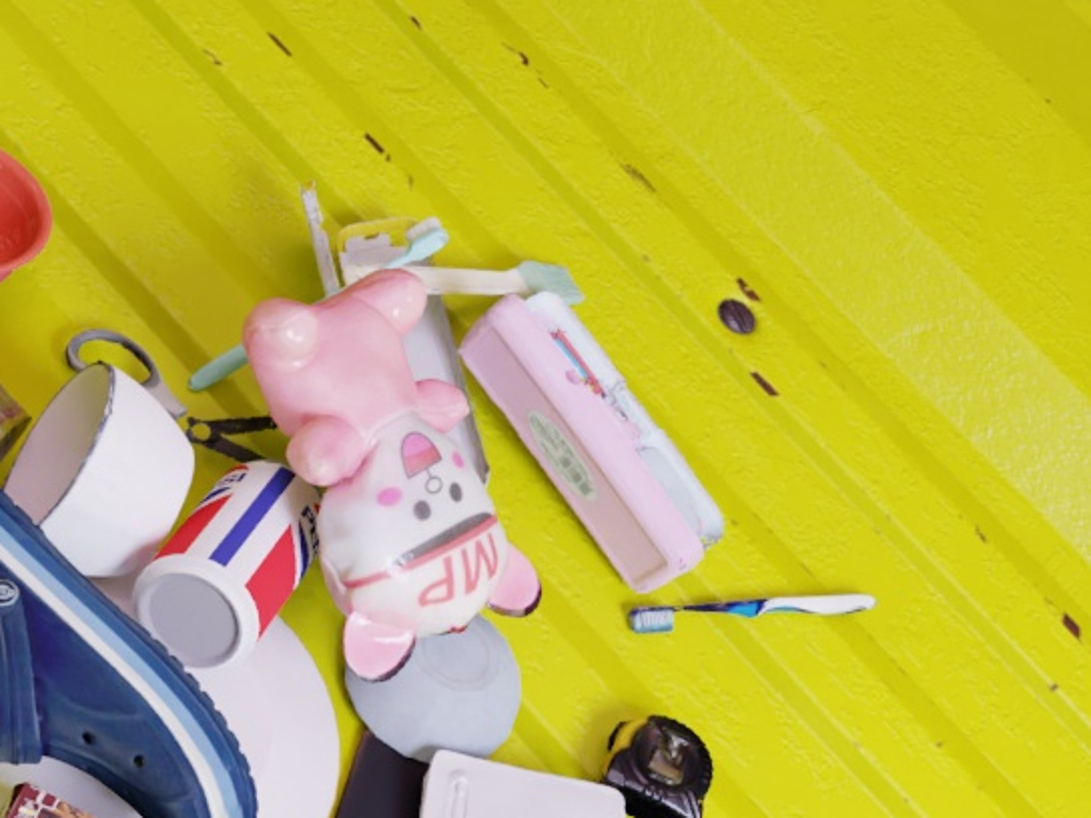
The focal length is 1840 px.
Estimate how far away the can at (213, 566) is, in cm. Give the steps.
Edges: (304, 483), (164, 646)
True span across the view ~ 11.8 cm
Apparent span = sqrt((304 - 164)**2 + (646 - 483)**2) = 215 px
Depth = focal length * true span / apparent span = 1840 * 11.8 / 215 = 101.0 cm
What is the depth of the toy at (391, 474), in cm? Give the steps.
Edges: (269, 299), (389, 678)
True span across the view ~ 21.8 cm
Apparent span = sqrt((389 - 269)**2 + (678 - 299)**2) = 398 px
Depth = focal length * true span / apparent span = 1840 * 21.8 / 398 = 100.8 cm
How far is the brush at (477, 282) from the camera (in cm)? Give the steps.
Edges: (343, 279), (581, 292)
True span across the view ~ 15.3 cm
Apparent span = sqrt((581 - 343)**2 + (292 - 279)**2) = 238 px
Depth = focal length * true span / apparent span = 1840 * 15.3 / 238 = 118.3 cm
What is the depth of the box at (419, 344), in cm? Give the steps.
Edges: (305, 188), (487, 470)
True span across the view ~ 20.7 cm
Apparent span = sqrt((487 - 305)**2 + (470 - 188)**2) = 336 px
Depth = focal length * true span / apparent span = 1840 * 20.7 / 336 = 113.4 cm
